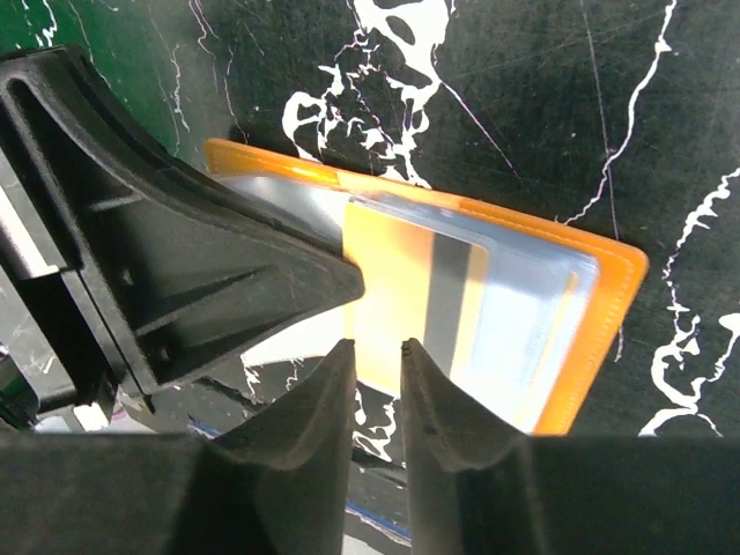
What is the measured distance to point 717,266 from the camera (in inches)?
5.27

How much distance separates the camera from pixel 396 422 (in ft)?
0.87

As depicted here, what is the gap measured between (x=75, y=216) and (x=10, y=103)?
29mm

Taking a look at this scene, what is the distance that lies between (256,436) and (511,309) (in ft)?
0.39

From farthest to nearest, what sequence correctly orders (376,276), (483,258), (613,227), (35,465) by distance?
(376,276), (483,258), (613,227), (35,465)

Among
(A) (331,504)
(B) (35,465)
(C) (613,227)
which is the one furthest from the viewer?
(C) (613,227)

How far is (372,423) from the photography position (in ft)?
0.91

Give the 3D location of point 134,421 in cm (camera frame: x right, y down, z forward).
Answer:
(-23.6, 14.5, 50.5)

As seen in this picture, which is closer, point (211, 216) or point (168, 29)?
point (211, 216)

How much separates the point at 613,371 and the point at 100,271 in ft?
0.55

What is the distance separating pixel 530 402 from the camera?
19.9 centimetres

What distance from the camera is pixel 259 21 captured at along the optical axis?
0.16 m

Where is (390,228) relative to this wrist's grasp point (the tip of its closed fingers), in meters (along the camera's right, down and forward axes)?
(0.005, -0.037, 0.022)

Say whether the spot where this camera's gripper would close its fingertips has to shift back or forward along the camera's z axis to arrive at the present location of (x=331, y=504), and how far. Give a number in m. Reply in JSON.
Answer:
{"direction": "back", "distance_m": 0.044}

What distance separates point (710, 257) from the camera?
134 mm

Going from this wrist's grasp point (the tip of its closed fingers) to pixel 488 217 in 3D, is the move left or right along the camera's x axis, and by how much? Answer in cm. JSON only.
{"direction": "right", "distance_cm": 3.6}

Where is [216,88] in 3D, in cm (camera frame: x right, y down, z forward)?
(-5.5, -6.8, 18.2)

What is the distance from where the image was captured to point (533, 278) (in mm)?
163

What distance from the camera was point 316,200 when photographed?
18.1 cm

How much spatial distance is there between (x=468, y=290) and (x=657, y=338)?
0.203 feet

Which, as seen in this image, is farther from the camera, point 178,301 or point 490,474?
point 178,301

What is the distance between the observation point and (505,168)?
14.7 cm

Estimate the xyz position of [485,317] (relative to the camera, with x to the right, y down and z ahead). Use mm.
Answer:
(42, 14, 180)

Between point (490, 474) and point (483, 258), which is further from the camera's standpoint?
point (483, 258)

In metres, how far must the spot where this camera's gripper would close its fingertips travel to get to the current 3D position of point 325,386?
0.05

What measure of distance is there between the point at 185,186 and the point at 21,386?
0.37 m

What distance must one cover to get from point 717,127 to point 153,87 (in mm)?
190
